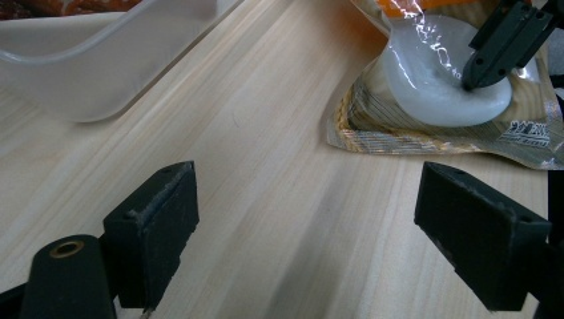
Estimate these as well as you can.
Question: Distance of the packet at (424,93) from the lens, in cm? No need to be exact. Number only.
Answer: 15

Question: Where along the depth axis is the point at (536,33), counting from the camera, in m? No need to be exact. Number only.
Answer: 0.14

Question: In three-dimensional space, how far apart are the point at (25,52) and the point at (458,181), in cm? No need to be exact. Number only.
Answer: 23

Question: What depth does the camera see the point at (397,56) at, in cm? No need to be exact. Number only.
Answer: 15

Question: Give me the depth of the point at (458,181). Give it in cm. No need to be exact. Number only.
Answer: 8

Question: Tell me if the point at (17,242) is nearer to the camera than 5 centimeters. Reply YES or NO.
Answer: NO

